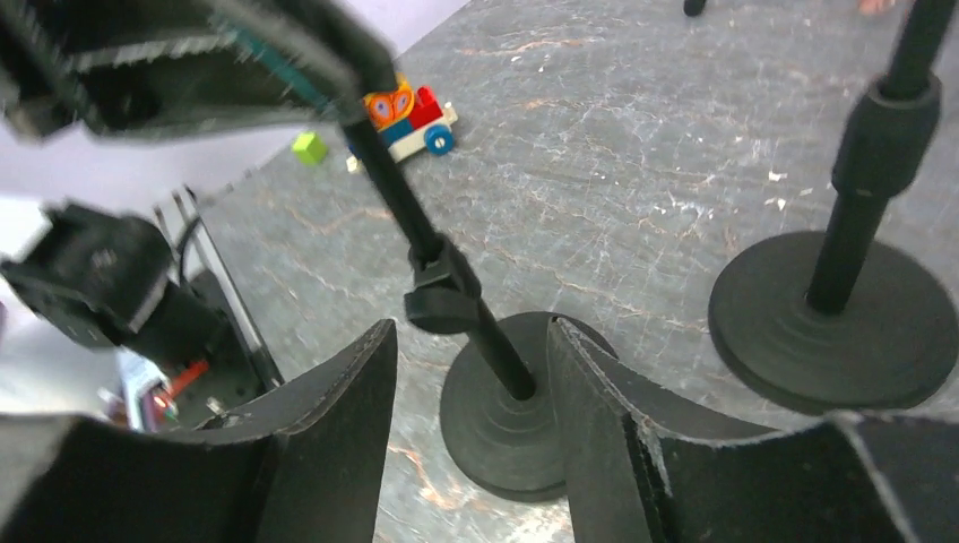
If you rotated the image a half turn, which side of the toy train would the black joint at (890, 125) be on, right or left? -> Left.
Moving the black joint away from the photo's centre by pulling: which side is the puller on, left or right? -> Right.
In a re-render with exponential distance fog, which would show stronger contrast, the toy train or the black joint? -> The black joint.
